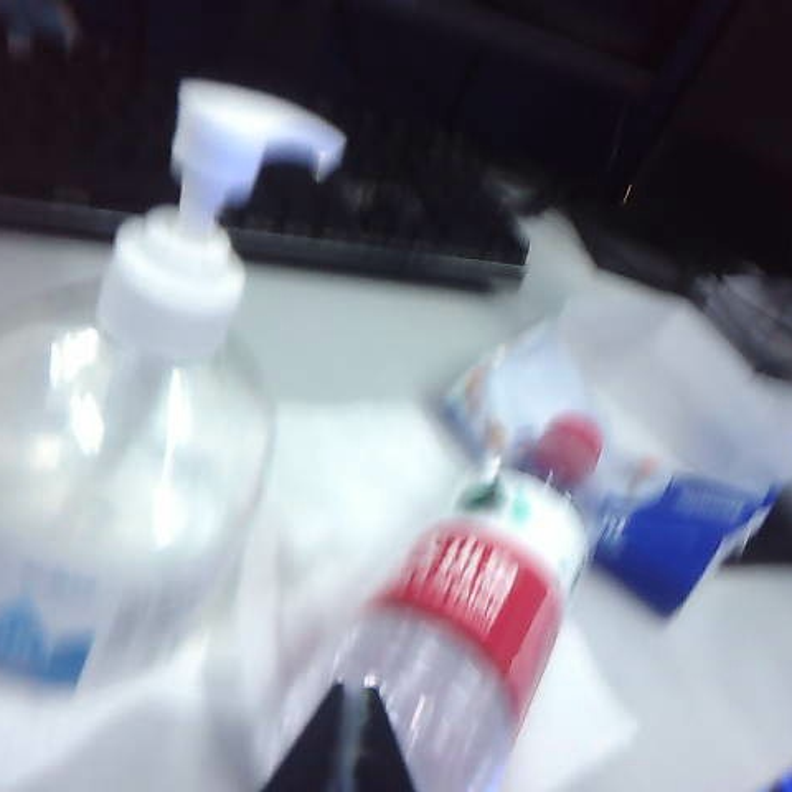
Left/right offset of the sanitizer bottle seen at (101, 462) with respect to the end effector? 0.068 meters to the left
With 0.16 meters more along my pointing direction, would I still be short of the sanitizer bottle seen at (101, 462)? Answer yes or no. no
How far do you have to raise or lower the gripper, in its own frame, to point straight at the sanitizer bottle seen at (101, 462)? 0.020 meters down
